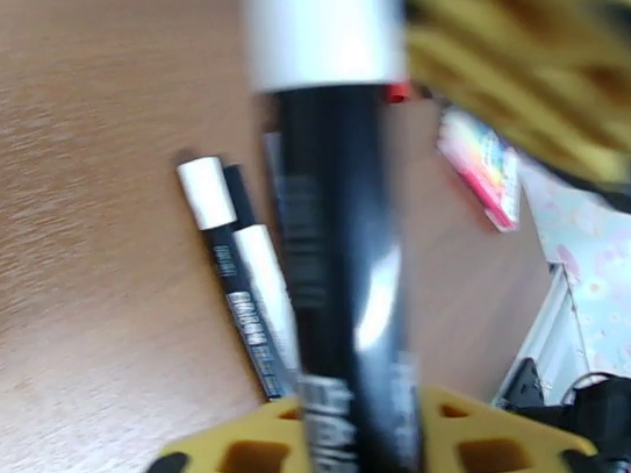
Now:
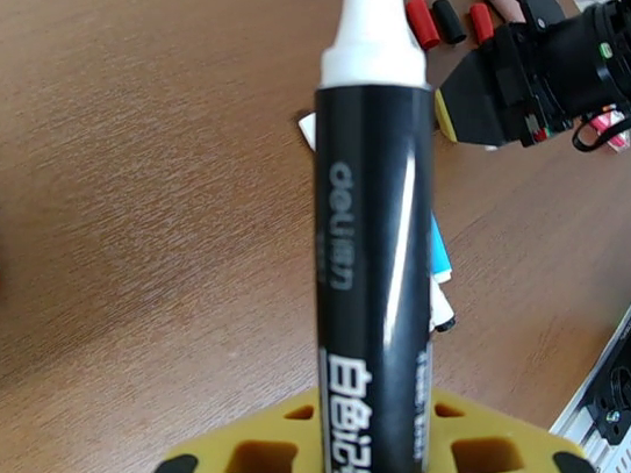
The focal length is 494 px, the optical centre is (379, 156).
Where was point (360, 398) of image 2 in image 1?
moved
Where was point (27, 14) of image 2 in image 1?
out of view
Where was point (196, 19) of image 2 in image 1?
[85, 5]
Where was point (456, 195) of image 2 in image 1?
hidden
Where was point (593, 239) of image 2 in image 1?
[469, 326]
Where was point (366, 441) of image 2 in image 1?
moved
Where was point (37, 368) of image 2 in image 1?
out of view
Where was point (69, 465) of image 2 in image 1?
out of view
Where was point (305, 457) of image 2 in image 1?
on the gripper
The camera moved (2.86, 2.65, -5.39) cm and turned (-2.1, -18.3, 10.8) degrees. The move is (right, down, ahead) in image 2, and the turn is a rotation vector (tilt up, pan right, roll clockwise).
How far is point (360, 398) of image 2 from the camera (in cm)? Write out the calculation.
Same point in image 1: it moved, so can't triangulate
Depth by eye ≈ 5.1 cm
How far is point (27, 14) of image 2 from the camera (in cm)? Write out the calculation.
Same point in image 1: out of view, so can't triangulate
Depth by eye ≈ 21.8 cm
